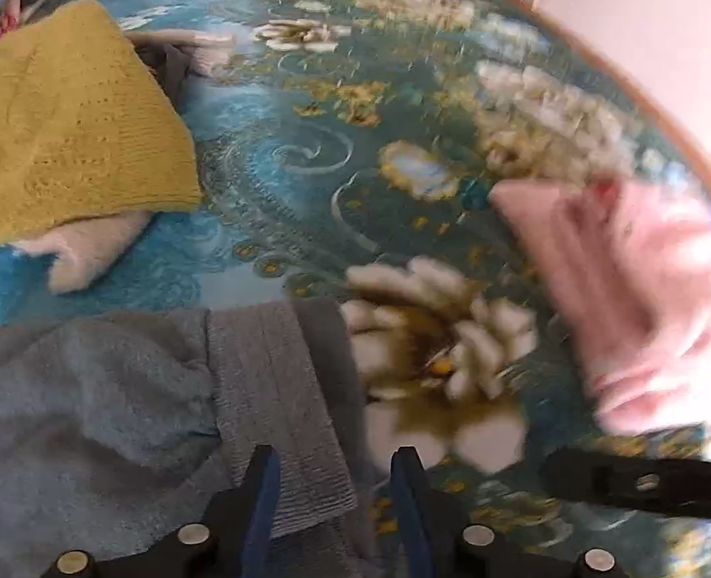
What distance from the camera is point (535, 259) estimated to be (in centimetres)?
30.8

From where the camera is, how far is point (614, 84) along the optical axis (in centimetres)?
71.4

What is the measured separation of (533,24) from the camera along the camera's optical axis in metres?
0.863

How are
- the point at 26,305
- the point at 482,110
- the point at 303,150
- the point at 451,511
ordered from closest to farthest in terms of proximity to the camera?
the point at 451,511 → the point at 26,305 → the point at 303,150 → the point at 482,110

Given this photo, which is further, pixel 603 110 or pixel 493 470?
pixel 603 110

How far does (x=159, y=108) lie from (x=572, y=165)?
437 mm

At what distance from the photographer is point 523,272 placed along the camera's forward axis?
303 millimetres

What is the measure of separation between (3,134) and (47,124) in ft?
0.142

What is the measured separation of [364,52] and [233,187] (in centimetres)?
35.0

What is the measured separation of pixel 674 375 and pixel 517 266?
0.483ft

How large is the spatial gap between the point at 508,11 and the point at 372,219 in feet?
3.359

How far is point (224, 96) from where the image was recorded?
1.343ft

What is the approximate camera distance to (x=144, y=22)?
1.914 feet

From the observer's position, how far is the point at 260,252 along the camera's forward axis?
0.281m

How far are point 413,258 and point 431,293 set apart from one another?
3.2 centimetres

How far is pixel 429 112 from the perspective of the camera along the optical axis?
43.3 centimetres

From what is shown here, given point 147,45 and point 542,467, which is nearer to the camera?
point 542,467

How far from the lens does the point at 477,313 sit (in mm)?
274

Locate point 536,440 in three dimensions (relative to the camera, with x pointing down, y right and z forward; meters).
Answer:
(0.089, 0.113, 0.224)

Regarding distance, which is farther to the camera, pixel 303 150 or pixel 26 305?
pixel 303 150

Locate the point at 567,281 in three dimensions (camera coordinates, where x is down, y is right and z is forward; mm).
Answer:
(-9, 154, 273)

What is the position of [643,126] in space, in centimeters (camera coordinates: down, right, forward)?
(-32.7, 54.6, 59.8)

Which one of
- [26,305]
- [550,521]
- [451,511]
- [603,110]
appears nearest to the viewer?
[451,511]
